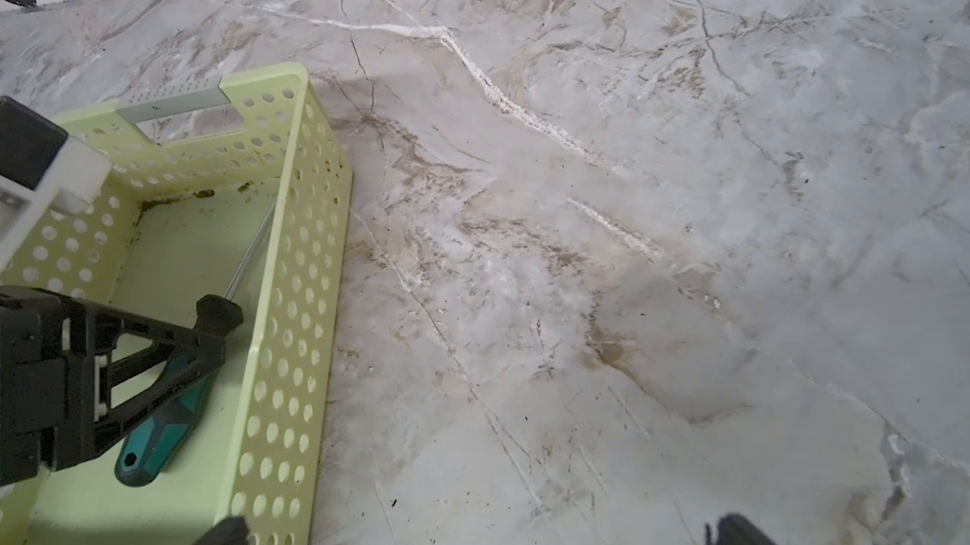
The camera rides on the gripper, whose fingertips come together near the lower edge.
Prompt: Which way, and how far, should the hand shift sideways to be centered on the screwdriver? Answer in m. Roughly is fine. Return JSON. Count left as positive.
Response: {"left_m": 0.19}

Prompt: Approach-axis distance from fingertips to the screwdriver, please. Answer in m. Roughly is fine. Return JSON.
Response: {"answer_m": 0.14}

